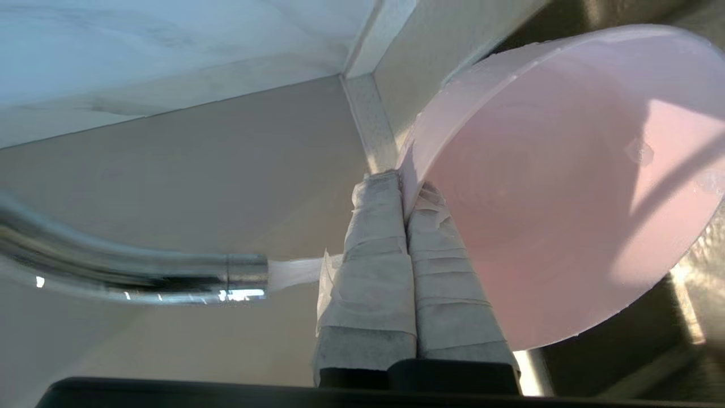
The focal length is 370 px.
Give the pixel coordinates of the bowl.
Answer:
(554, 187)

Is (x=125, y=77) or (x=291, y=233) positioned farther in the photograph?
(x=291, y=233)

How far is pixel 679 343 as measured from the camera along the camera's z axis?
410 millimetres

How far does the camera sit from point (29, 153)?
0.41m

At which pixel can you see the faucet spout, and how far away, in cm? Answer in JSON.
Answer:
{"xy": [142, 271], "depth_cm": 15.9}

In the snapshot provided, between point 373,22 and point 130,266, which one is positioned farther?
point 373,22

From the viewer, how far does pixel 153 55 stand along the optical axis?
1.080 feet

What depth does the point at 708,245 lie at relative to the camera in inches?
14.20

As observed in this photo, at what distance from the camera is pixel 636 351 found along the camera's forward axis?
413 millimetres

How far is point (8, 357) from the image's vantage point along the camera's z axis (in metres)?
0.41

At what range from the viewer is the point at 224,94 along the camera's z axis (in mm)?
457

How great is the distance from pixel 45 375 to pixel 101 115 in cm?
30.9

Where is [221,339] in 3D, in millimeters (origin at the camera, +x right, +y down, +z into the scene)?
(-183, 170, 462)

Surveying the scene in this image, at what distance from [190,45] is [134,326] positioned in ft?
1.09

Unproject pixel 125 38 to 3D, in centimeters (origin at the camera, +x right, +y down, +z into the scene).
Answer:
(-19.7, -13.7, 29.4)

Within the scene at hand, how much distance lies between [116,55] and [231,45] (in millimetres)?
99

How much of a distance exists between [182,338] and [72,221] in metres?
0.19

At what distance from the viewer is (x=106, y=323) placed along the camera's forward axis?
42.9cm
